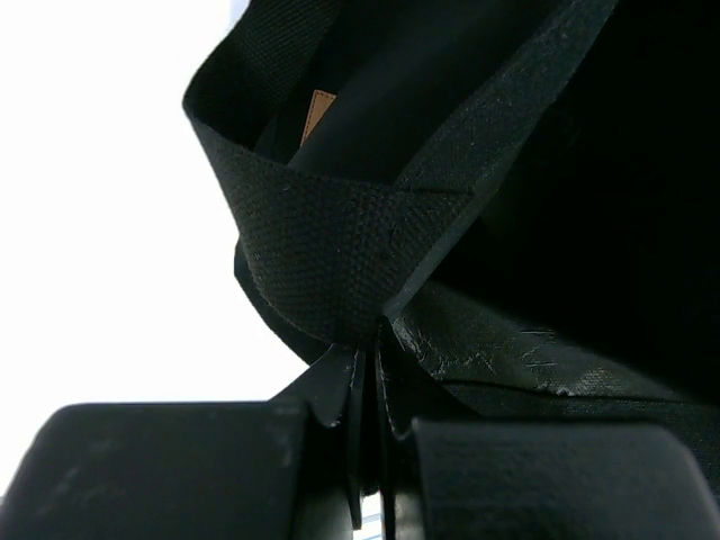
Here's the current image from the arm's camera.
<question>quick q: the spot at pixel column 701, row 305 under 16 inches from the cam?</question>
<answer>yes</answer>
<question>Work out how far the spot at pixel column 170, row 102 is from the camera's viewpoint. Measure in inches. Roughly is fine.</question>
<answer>10 inches</answer>
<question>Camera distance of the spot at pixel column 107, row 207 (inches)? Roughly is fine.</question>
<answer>10 inches</answer>
